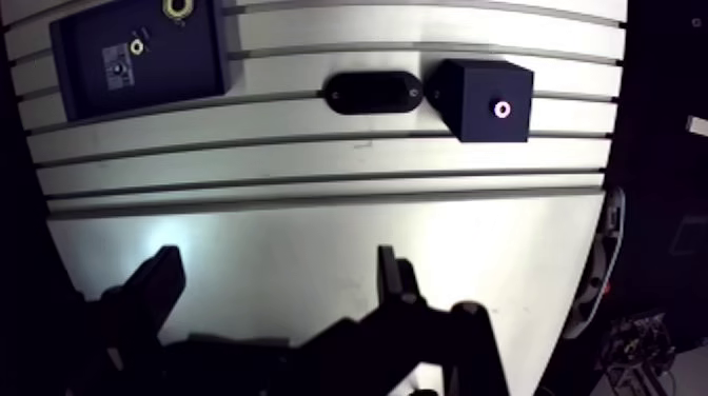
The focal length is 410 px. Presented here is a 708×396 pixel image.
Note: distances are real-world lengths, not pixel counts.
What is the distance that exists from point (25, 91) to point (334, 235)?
46.2cm

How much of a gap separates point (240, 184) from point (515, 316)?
0.45 meters

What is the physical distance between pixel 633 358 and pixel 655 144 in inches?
50.15

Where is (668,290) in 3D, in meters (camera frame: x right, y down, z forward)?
(2.010, 0.513, 1.923)

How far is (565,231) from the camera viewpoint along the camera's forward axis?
50.7 centimetres

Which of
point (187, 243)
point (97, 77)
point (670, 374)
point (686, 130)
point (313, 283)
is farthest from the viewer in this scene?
point (670, 374)

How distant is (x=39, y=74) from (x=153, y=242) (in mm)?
277

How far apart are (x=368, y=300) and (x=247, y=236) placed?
18.8 centimetres

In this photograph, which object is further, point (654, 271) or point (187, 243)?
point (654, 271)

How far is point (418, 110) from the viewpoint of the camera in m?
0.43

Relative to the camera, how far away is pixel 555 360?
2.08 meters

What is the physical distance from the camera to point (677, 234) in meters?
1.73

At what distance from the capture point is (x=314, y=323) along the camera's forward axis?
565mm

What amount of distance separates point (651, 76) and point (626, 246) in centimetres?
87.5

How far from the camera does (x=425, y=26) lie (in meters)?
0.39

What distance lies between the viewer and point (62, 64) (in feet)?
1.15

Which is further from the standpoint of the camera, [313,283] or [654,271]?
[654,271]

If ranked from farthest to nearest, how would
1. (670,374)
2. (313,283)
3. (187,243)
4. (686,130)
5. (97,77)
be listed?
(670,374) > (686,130) > (313,283) > (187,243) > (97,77)

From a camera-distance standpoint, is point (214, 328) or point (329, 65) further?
point (214, 328)

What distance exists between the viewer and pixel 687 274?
6.205 ft

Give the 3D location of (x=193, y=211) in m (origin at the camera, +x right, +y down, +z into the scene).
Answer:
(-0.191, 0.003, 0.469)

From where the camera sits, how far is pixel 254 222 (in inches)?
18.87

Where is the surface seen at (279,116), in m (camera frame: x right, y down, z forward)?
(-0.077, -0.102, 0.432)
